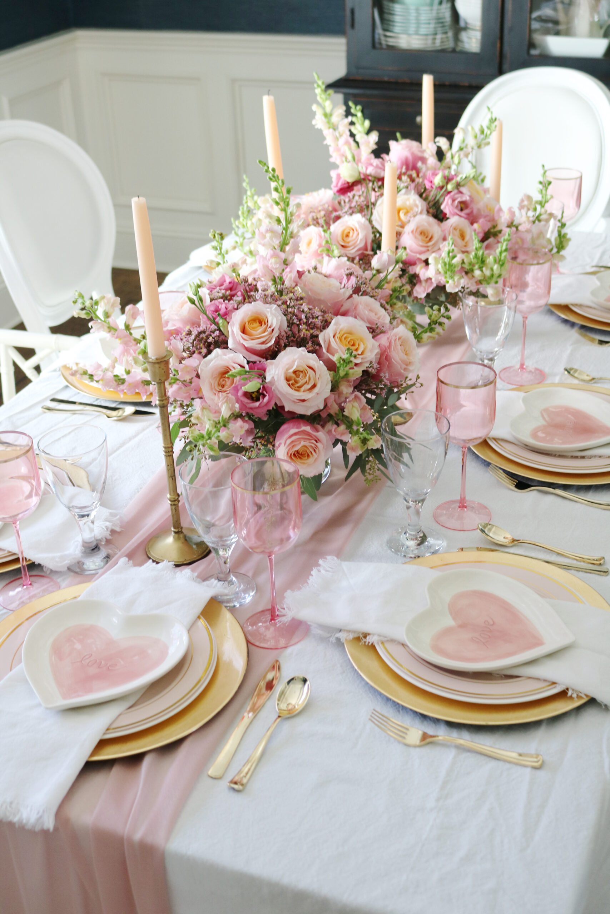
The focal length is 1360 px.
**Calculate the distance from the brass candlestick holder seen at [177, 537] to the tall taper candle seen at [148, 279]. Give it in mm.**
They're about 359 millimeters apart.

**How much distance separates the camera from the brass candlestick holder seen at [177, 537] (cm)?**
Depth: 182.2 centimeters.

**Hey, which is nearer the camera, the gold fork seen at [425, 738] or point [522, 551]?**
The gold fork seen at [425, 738] is in front.

